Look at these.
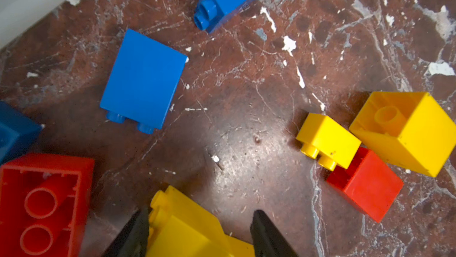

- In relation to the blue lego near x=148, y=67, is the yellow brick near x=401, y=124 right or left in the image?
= right
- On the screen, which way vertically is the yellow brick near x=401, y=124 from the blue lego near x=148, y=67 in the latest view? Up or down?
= down
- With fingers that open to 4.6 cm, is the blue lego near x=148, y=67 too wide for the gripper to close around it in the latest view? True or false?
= false
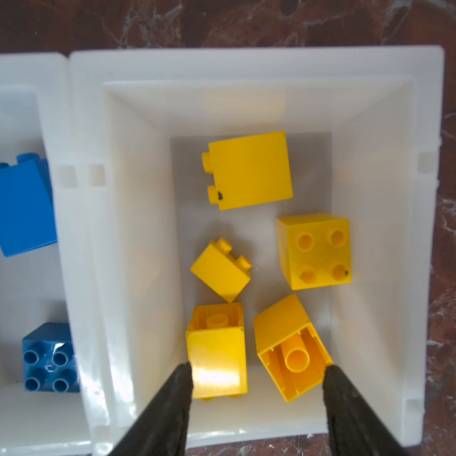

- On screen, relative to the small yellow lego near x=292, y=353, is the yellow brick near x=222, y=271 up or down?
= up
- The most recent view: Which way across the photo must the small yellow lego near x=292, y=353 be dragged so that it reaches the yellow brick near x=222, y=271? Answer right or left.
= left
